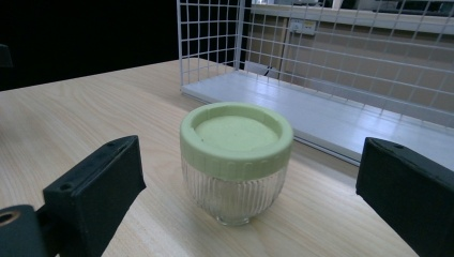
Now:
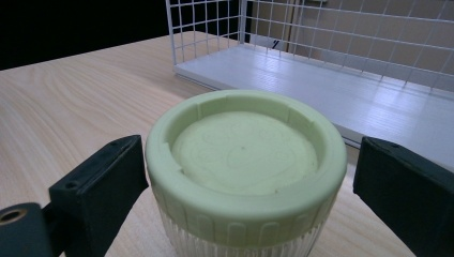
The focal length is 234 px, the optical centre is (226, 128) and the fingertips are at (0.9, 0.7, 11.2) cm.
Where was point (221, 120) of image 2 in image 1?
[222, 118]
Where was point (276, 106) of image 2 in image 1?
[257, 112]
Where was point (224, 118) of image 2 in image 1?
[224, 119]
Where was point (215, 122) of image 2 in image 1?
[218, 119]
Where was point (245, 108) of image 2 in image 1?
[238, 114]
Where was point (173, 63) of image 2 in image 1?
[181, 84]
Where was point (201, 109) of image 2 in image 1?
[210, 113]
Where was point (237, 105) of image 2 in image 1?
[232, 111]
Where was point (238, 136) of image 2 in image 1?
[233, 129]
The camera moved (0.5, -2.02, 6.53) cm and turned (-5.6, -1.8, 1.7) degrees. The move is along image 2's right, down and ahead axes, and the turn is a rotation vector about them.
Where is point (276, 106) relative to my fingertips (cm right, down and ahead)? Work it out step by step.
Same point in image 1: (257, 112)
Lens distortion: small
Corrected for the turn = (257, 112) rotated by (5.6, 1.8, -1.7) degrees = (264, 88)
Parallax in y = 88 - 106 = -18 px
Pixels from centre = 88 - 128 = -40 px
Depth = (focal length * move down - pixels from centre * move ahead) / parallax = (234 * (-2.02) - (-40) * 6.53) / (-18) = (-472.68 - (-261.2)) / (-18) = -211.48 / (-18) = 11.7 cm
Right of the camera = (x - centre x) * depth / focal length = (276 - 226) * 11.7 / 234 = 2.5 cm
Down from the camera = (y - centre y) * depth / focal length = (106 - 128) * 11.7 / 234 = -1.1 cm
From the fingertips = (right, down, depth) - fingertips = (2.5, -1.1, 11.7) - (0.9, 0.7, 11.2) = (1.6, -1.8, 0.5) cm
Between the fingers? maybe
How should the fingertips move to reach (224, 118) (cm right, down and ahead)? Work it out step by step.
Same point in image 1: (224, 119)
Lens distortion: small
Corrected for the turn = (224, 119) rotated by (5.6, 1.8, -1.7) degrees = (231, 96)
Parallax in y = 96 - 118 = -22 px
Pixels from centre = 96 - 128 = -32 px
Depth = (focal length * move down - pixels from centre * move ahead) / parallax = (234 * (-2.02) - (-32) * 6.53) / (-22) = (-472.68 - (-208.96)) / (-22) = -263.72 / (-22) = 12.0 cm
Right of the camera = (x - centre x) * depth / focal length = (224 - 226) * 12.0 / 234 = -0.1 cm
Down from the camera = (y - centre y) * depth / focal length = (118 - 128) * 12.0 / 234 = -0.5 cm
From the fingertips = (right, down, depth) - fingertips = (-0.1, -0.5, 12.0) - (0.9, 0.7, 11.2) = (-1.0, -1.2, 0.8) cm
Between the fingers? maybe
